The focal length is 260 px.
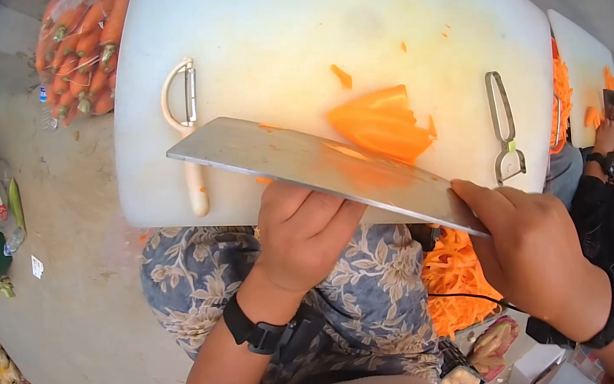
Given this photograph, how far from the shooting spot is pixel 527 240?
0.10 metres

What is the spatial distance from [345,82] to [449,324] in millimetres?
602

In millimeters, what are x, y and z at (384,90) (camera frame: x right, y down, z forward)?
(68, -95, 222)

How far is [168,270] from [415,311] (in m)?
0.31

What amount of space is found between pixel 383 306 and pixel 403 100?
0.738 ft

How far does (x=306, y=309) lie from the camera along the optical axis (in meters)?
0.27

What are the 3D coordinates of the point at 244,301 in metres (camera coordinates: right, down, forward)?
(-0.061, 0.101, 0.230)

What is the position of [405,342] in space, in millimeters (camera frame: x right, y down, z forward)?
(140, 217, 317)

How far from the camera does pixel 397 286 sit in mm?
280

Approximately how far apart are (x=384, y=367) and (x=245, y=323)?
0.24 metres

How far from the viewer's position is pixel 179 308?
0.725ft

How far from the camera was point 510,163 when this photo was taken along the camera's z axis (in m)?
0.27

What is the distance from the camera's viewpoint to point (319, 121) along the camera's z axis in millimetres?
230

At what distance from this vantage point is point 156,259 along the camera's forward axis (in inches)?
8.90

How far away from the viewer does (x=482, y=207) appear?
0.464ft

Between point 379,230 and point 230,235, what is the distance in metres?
0.19

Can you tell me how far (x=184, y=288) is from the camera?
22.3cm
